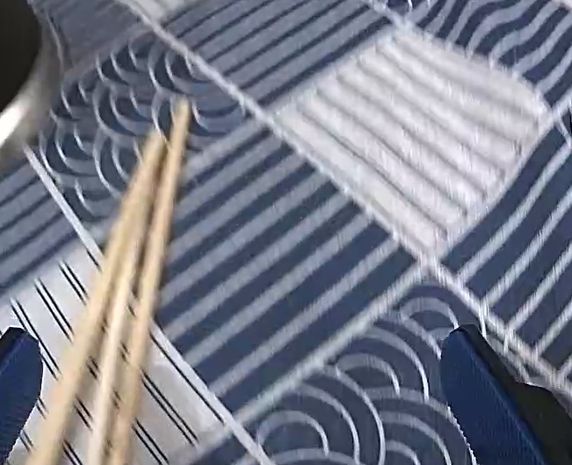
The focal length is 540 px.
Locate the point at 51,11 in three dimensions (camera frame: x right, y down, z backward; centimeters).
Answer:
(-11.2, -10.5, -22.7)

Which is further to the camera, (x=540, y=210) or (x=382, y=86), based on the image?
(x=382, y=86)

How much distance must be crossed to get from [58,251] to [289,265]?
76 mm

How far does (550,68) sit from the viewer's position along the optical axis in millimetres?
192

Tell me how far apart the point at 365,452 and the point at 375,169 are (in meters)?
0.089

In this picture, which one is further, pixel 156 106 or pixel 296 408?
pixel 156 106

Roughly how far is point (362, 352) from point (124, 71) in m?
0.142

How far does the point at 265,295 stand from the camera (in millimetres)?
158

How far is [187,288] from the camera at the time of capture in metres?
0.161

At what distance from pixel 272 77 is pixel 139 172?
0.204 ft

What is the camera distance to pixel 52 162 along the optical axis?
185 mm

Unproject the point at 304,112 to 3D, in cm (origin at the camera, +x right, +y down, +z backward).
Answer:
(0.7, -4.2, -18.9)

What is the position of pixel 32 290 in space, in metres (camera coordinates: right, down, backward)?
(-0.082, 0.020, -0.162)

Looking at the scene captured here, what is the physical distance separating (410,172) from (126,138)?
0.101m

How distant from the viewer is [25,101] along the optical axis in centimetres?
18.9

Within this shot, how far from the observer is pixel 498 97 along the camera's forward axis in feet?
0.613

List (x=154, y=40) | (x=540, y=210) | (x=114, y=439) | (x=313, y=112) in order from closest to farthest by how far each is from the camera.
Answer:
(x=114, y=439) < (x=540, y=210) < (x=313, y=112) < (x=154, y=40)

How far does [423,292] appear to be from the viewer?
15.6 centimetres

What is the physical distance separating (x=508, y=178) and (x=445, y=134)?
0.089 ft

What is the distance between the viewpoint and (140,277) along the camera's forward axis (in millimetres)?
162

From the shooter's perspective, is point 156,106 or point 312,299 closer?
point 312,299

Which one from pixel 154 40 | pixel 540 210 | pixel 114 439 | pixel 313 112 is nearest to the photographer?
pixel 114 439

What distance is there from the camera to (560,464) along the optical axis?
0.073m
